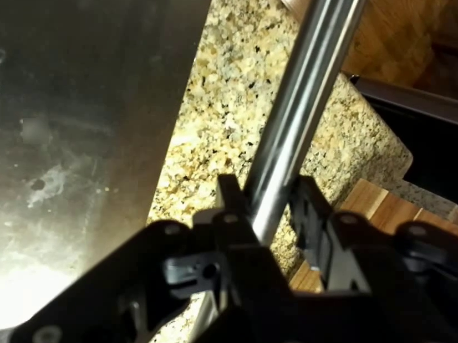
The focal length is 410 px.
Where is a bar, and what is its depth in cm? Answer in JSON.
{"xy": [313, 81], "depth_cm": 14.6}
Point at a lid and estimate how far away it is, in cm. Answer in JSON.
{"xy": [20, 107], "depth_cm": 18.8}
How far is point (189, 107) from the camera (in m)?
0.413
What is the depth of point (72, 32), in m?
0.188
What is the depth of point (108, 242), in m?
0.250
